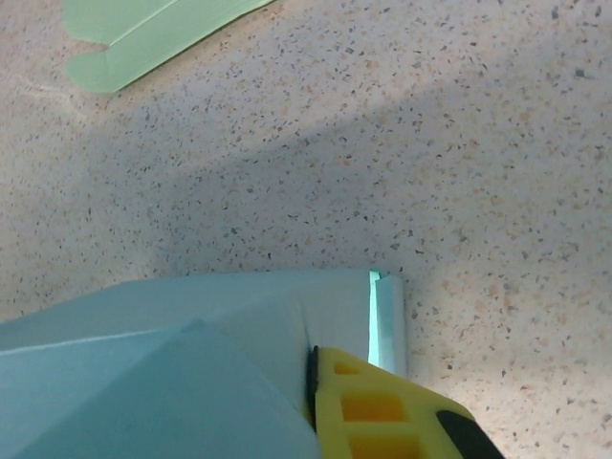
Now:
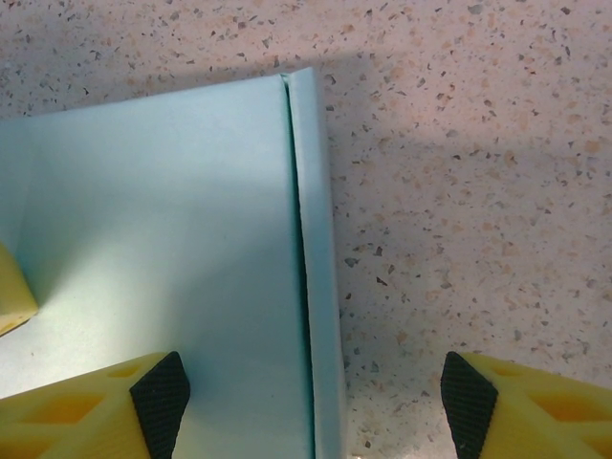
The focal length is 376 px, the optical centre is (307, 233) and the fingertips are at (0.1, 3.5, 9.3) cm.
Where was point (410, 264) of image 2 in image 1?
[434, 233]
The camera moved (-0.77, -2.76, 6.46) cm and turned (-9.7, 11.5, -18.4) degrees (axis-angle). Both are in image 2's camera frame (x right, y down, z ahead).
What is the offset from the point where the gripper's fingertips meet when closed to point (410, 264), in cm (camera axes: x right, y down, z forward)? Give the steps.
In image 1: (434, 233)
Lens distortion: small
Corrected for the turn = (434, 233) rotated by (9.7, -11.5, 18.4) degrees = (360, 198)
Shift in y = 198 - 264 = -66 px
Pixels from centre = 198 - 233 = -35 px
Depth = (focal length * move down - pixels from centre * move ahead) / shift = (376 * (-2.76) - (-35) * 6.46) / (-66) = (-1037.76 - (-226.1)) / (-66) = -811.66 / (-66) = 12.3 cm
Right of the camera = (x - centre x) * depth / focal length = (410 - 307) * 12.3 / 376 = 3.4 cm
Down from the camera = (y - centre y) * depth / focal length = (264 - 233) * 12.3 / 376 = 1.0 cm
From the fingertips = (right, down, depth) - fingertips = (3.4, 1.0, 12.3) - (0.1, 3.5, 9.3) = (3.3, -2.5, 3.0) cm
Between the fingers? no
